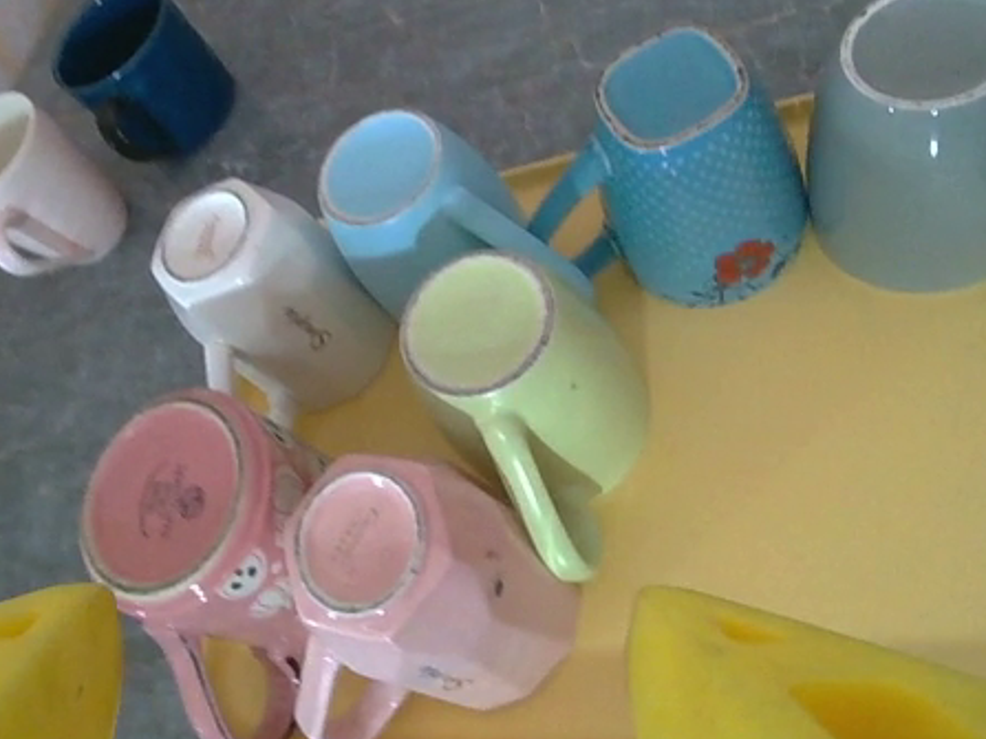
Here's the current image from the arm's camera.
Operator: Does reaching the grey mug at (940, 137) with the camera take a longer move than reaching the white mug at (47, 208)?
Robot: no
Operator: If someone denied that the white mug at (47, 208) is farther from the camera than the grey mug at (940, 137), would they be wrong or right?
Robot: wrong
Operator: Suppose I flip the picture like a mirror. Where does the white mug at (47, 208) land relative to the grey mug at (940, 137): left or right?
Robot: right
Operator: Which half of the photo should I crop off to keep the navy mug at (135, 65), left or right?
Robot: right
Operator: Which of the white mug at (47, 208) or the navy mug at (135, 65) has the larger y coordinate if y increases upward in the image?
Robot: the navy mug
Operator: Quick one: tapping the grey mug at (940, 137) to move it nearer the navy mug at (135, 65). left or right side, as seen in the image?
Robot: right
